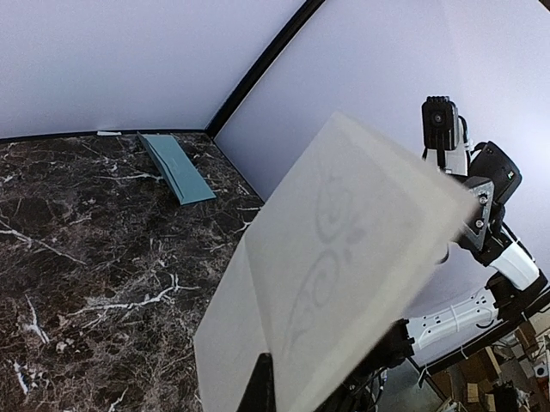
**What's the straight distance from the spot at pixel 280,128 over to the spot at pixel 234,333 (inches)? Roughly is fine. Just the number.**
29

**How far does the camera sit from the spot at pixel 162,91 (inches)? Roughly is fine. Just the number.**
25

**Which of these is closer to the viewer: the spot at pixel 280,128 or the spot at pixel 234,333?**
spot at pixel 234,333

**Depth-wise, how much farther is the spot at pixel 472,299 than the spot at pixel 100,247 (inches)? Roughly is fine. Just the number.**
3

